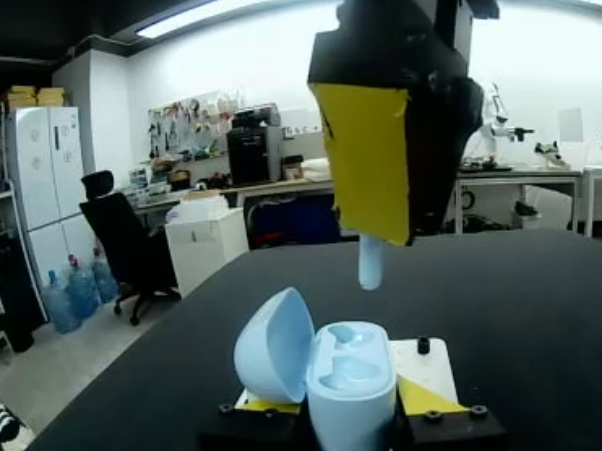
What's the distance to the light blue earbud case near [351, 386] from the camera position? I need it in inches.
It's 3.2 inches away.

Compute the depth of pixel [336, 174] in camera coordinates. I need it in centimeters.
Somewhere near 8.1 centimeters.

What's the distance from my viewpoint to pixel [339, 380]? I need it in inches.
Close to 3.3 inches.

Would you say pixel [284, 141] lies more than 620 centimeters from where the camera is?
no

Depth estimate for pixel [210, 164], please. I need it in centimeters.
Maybe 332.8 centimeters.

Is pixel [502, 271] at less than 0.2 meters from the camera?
no

